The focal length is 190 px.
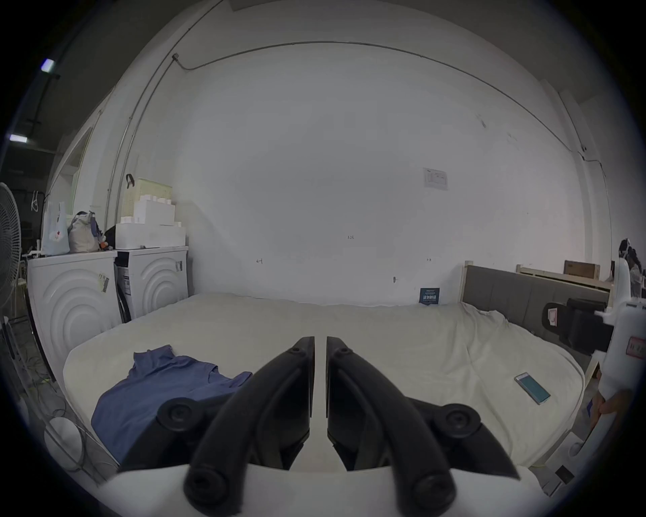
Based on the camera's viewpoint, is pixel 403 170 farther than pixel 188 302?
Yes

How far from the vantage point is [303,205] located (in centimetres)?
131.6

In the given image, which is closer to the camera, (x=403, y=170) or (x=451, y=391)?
(x=451, y=391)

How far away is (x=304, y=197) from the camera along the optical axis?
1.312 meters

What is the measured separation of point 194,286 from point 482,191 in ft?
8.682

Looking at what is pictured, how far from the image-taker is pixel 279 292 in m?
1.350

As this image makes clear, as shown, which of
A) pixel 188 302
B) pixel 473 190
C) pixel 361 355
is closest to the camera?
pixel 361 355

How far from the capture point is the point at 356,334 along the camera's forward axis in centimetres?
81.1

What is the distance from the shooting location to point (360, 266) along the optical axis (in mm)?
1319

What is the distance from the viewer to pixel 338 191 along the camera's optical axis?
4.255 feet

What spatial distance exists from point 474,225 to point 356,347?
1422 millimetres

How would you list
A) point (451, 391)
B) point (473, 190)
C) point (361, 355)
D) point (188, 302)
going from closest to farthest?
1. point (451, 391)
2. point (361, 355)
3. point (188, 302)
4. point (473, 190)

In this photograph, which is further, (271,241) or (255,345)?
(271,241)

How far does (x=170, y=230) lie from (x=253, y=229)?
641 mm

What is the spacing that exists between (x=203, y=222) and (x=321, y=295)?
1127mm

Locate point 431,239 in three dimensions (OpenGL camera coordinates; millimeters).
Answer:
(810, 149, -1288)

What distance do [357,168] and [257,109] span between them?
105.7cm

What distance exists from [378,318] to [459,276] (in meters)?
0.867

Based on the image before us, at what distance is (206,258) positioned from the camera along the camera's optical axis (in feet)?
4.484

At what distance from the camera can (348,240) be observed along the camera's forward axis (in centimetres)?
131.4

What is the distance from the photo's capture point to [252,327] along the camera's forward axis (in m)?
0.803

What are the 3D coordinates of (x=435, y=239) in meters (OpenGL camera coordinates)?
(0.847, 0.150, -1.286)

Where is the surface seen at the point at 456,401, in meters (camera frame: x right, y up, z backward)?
(0.363, -0.389, -0.337)
